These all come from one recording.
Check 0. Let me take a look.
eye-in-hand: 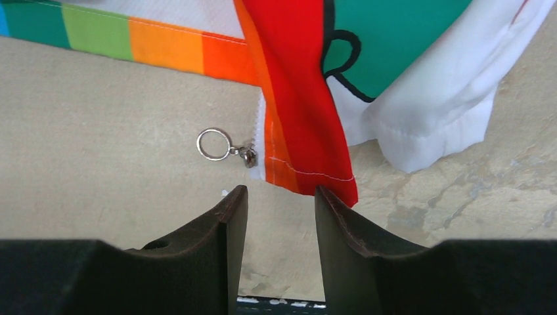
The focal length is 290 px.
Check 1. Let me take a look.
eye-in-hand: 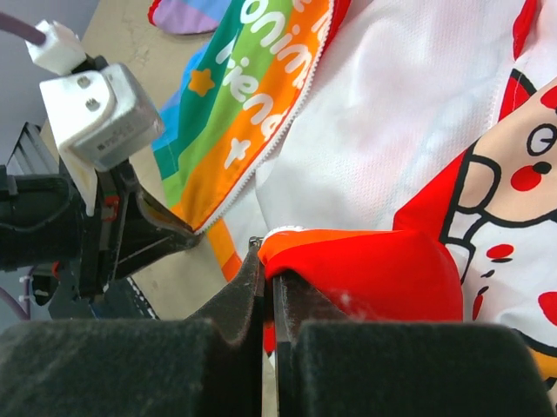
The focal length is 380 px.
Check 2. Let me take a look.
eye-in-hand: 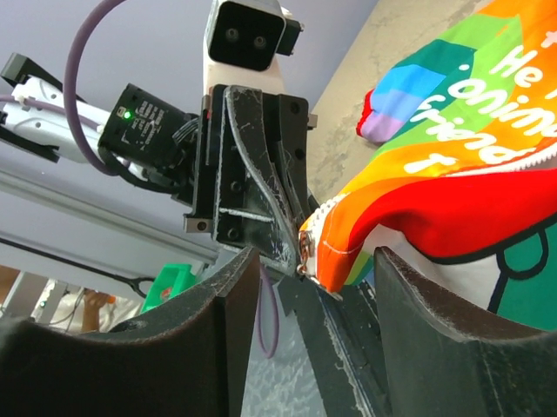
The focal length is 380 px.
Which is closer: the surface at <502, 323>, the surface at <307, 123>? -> the surface at <502, 323>
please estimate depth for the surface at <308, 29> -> 71.4 cm
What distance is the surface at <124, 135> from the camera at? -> 29.0 cm
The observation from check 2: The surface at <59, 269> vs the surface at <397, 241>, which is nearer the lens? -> the surface at <397, 241>
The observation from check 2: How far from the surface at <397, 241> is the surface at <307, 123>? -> 12.6 cm
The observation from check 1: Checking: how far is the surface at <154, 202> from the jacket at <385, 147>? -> 17.2 cm
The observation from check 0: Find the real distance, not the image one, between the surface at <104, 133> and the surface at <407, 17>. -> 17.6 cm
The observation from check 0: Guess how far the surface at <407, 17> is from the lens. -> 9.4 cm
